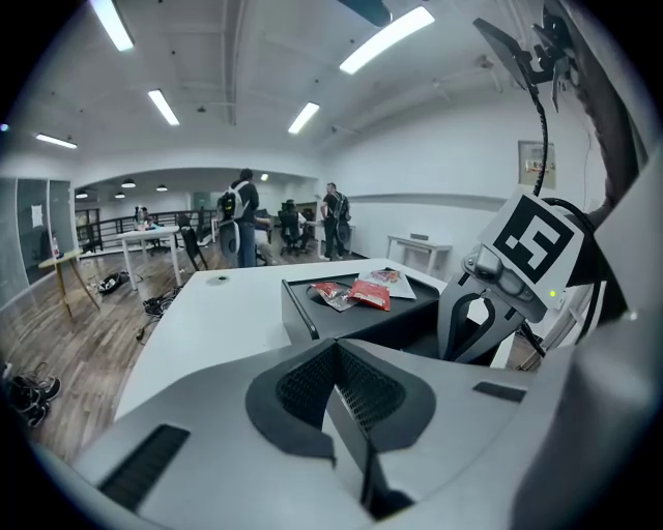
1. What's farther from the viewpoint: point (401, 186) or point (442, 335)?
Point (401, 186).
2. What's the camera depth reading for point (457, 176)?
~1.63 m.
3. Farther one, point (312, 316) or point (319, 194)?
Point (319, 194).
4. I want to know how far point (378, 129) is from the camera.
~2.54 m.
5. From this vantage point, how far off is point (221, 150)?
~2.87 m.
